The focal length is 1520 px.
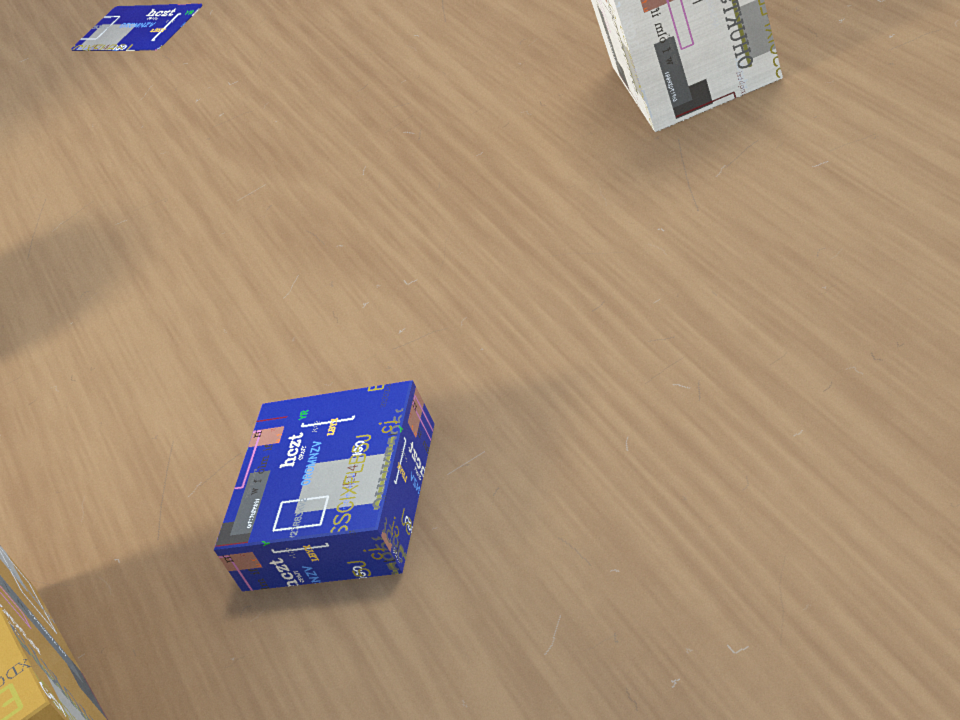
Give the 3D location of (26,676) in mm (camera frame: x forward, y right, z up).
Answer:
(471, -141, -98)

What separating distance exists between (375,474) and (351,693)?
8.5 centimetres

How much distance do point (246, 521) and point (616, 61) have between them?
1.060 feet

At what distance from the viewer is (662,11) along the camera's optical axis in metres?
0.70

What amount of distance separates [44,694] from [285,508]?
0.465 ft

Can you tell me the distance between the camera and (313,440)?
0.61 metres

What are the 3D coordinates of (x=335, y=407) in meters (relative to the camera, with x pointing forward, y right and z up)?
(0.620, -0.059, -0.019)

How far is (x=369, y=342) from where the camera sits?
2.266ft

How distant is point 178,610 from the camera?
0.60m

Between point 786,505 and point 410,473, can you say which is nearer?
point 786,505

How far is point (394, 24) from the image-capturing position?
91.2 centimetres

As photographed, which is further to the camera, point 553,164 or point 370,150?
point 370,150

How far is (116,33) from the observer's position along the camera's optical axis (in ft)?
3.41

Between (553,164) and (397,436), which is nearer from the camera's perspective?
(397,436)

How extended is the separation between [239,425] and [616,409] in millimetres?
178

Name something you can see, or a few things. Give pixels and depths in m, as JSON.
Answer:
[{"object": "card", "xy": [137, 27], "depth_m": 1.034}]

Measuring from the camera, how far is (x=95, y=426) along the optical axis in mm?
714

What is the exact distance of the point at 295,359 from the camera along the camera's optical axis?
2.297 ft
